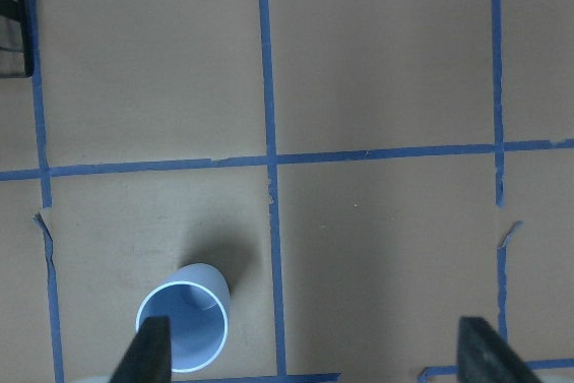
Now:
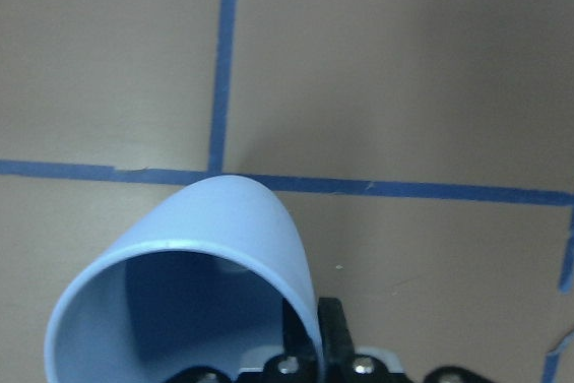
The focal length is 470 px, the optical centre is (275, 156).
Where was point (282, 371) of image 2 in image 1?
on the gripper
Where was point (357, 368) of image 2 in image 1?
on the gripper
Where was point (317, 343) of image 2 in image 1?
on the gripper
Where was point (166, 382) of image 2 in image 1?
on the gripper
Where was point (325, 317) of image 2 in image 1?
on the gripper
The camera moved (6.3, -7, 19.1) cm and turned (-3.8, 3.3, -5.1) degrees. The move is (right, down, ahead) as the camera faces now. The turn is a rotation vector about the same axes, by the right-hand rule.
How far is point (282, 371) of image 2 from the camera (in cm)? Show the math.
Same point in image 1: it moves with the camera, so can't triangulate
Estimated depth ≈ 11.1 cm
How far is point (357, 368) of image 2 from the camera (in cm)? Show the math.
Same point in image 1: it moves with the camera, so can't triangulate
Estimated depth ≈ 11.2 cm
